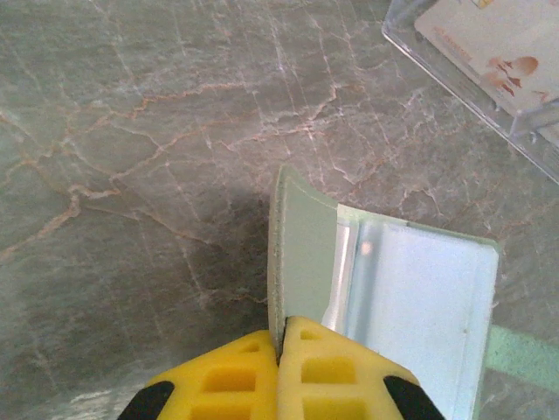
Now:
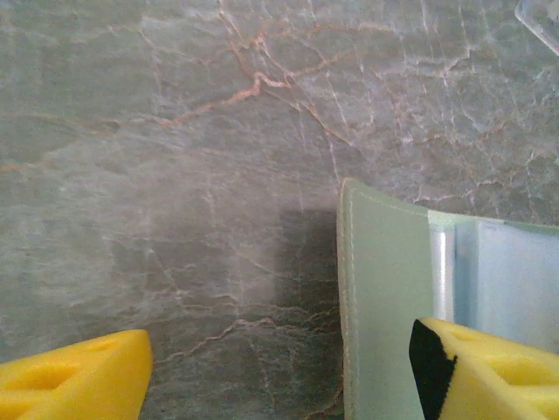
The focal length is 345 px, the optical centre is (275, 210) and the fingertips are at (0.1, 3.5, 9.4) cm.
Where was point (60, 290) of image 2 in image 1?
out of view
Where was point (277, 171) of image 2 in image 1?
[122, 300]
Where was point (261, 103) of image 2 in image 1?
[85, 225]
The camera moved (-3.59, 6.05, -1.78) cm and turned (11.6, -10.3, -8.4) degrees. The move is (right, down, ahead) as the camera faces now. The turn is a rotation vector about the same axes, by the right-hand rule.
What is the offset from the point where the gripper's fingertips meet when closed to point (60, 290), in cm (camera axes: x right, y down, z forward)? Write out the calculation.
In image 1: out of view, so can't triangulate
Depth ≈ 10.6 cm
Right of the camera = (x - centre x) * depth / focal length = (60 - 275) * 10.6 / 345 = -6.6 cm
Down from the camera = (y - centre y) * depth / focal length = (290 - 210) * 10.6 / 345 = 2.5 cm
From the fingertips = (right, down, depth) - fingertips = (-6.6, 2.5, 10.6) - (0.1, 3.5, 9.4) = (-6.7, -1.0, 1.2) cm
Would the fingertips close on that exact spot? no
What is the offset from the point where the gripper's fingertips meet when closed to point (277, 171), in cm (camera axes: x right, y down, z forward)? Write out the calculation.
In image 1: (122, 300)
Lens distortion: small
Corrected for the turn = (122, 300) rotated by (-11.6, 10.3, 8.4) degrees = (167, 351)
Parallax in y = 351 - 171 = 180 px
Pixels from centre = 351 - 210 = 141 px
Depth = (focal length * move down - pixels from centre * move ahead) / parallax = (345 * 6.05 - 141 * (-1.78)) / 180 = (2087.25 - (-250.98)) / 180 = 2338.23 / 180 = 13.0 cm
Right of the camera = (x - centre x) * depth / focal length = (277 - 275) * 13.0 / 345 = 0.1 cm
Down from the camera = (y - centre y) * depth / focal length = (171 - 210) * 13.0 / 345 = -1.5 cm
From the fingertips = (right, down, depth) - fingertips = (0.1, -1.5, 13.0) - (0.1, 3.5, 9.4) = (0.0, -5.0, 3.6) cm
Would the fingertips close on that exact spot? no
